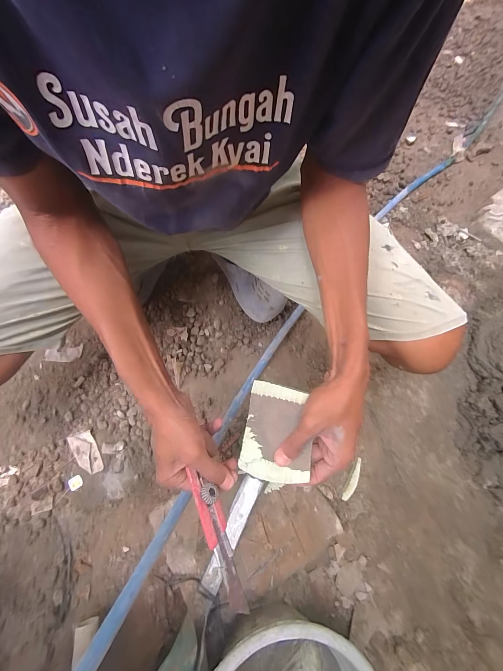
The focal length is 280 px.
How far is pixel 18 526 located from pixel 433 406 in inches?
34.90

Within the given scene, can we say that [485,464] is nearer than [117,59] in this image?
No

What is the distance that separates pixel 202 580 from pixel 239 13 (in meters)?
0.635

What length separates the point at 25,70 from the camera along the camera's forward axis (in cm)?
17.6

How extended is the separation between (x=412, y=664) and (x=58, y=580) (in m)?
0.644

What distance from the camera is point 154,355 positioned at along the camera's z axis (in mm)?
354

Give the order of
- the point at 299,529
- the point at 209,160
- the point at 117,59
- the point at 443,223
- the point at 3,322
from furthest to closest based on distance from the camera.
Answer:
the point at 443,223
the point at 299,529
the point at 3,322
the point at 209,160
the point at 117,59

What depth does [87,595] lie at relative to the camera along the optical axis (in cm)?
51.9

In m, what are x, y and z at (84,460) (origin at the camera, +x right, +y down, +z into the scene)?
(-0.335, 0.249, 0.564)

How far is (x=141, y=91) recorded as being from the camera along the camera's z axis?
0.175 m

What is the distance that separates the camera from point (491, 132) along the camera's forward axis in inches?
37.10

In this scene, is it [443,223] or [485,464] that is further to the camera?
[443,223]

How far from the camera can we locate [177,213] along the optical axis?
31.3 centimetres

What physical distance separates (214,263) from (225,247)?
0.254 m

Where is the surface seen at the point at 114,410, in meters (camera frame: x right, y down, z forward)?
(-0.296, 0.161, 0.606)

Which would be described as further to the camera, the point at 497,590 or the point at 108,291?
the point at 497,590

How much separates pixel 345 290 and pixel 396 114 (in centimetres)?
16.7

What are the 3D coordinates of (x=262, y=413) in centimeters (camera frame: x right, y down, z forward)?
(1.4, 9.7, 35.1)

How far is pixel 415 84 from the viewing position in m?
0.237

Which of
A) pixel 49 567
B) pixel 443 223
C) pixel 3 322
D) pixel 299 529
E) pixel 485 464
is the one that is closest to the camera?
pixel 3 322

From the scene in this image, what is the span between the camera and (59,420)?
0.596 metres

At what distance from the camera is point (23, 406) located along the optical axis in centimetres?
60.8

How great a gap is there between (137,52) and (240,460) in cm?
36.2
